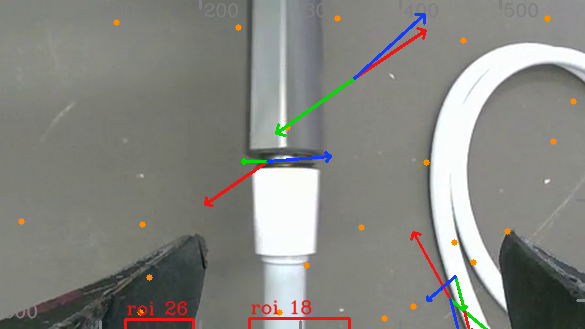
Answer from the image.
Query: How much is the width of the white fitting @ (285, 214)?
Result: around 2.1 cm
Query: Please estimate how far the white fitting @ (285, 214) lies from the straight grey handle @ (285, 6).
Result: around 6.8 cm
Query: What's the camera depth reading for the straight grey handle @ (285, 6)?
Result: around 16.6 cm
